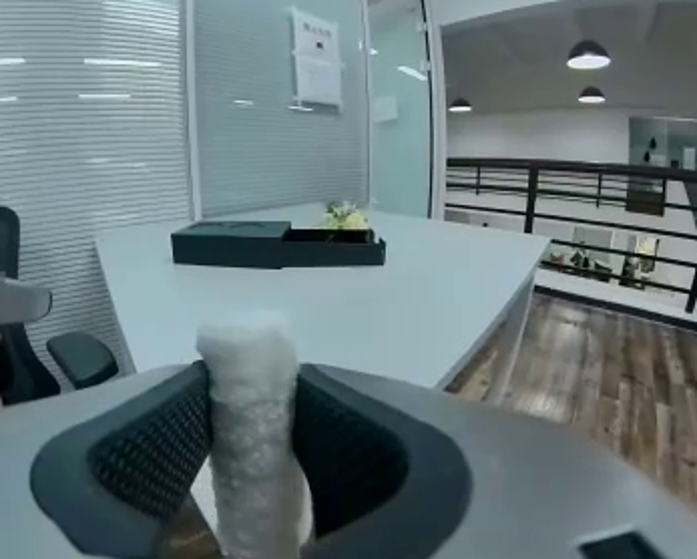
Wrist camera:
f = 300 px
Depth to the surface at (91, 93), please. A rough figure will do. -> 62 cm
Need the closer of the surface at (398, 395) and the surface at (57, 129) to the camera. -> the surface at (398, 395)
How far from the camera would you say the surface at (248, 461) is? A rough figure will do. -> 10 cm
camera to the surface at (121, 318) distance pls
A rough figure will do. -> 36 cm
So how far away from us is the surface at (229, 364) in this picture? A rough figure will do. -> 10 cm
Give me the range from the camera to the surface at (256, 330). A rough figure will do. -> 10 cm
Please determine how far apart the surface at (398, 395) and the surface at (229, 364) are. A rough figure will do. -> 5 cm
